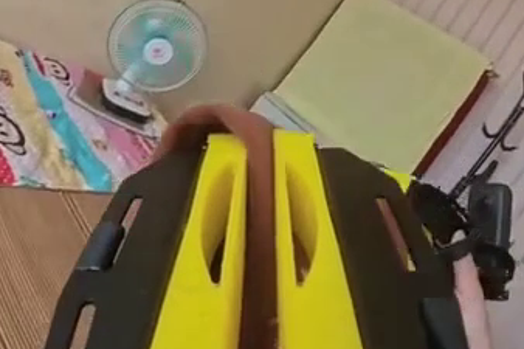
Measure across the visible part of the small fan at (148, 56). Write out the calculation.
True span ≈ 32.6 cm
Opposite edges: (115, 23), (179, 87)
Span in pixels = √((179 - 115)² + (87 - 23)²) = 91 px
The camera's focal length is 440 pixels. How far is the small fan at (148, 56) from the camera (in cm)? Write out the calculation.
Depth = focal length · true span / span in pixels = 440 · 32.6 / 91 = 157.6 cm
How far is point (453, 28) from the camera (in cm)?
246.6
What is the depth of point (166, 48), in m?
1.517
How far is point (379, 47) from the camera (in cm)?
232.0
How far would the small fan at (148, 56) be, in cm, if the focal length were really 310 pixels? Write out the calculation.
Depth = focal length · true span / span in pixels = 310 · 32.6 / 91 = 111.1 cm
